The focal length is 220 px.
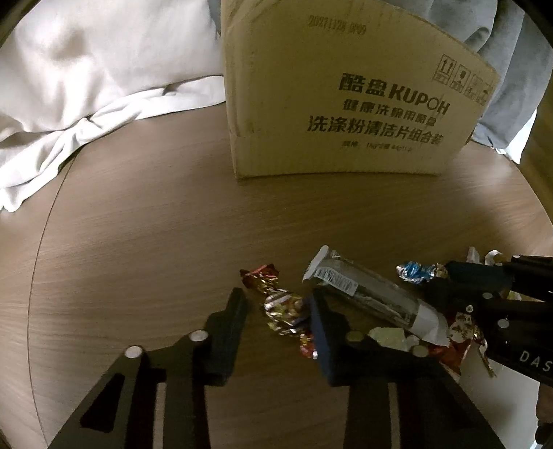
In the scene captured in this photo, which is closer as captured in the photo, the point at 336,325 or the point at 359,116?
the point at 336,325

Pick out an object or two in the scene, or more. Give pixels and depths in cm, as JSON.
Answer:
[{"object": "round wood-grain desk", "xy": [152, 238], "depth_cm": 14.3}, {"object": "long silver-and-white wrapped bar", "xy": [370, 292], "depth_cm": 11.4}, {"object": "red-and-gold twist-wrapped candy", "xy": [283, 311], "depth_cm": 10.9}]

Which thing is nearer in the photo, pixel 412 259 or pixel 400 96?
pixel 400 96

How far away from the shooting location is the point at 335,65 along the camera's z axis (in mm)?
101

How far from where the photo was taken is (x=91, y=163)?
19.5 centimetres

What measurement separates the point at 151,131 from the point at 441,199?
1.100 ft

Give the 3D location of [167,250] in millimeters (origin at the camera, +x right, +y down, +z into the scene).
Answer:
(-74, 17, 139)

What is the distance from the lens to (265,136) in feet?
0.468

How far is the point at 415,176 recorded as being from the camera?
0.200 m

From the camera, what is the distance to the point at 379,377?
5.2 centimetres

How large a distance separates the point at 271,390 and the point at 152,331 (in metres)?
0.077

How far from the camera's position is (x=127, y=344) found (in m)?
0.100

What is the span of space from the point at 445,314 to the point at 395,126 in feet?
0.460

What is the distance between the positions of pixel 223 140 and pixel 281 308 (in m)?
0.173

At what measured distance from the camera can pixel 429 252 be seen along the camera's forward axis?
5.84 inches

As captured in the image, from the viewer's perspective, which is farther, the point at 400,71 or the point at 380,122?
the point at 380,122

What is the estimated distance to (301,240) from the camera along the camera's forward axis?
5.85 inches

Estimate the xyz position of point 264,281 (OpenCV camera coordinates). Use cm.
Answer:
(-0.7, 3.1, 12.1)
